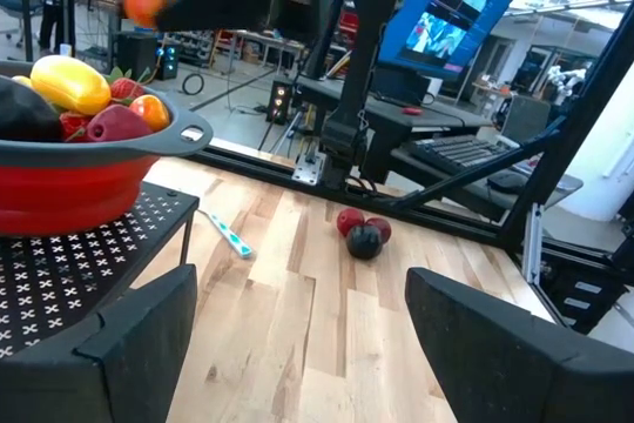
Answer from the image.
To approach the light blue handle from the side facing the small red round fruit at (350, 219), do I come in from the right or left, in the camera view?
right
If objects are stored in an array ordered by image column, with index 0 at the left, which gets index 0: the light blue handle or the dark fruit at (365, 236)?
the light blue handle
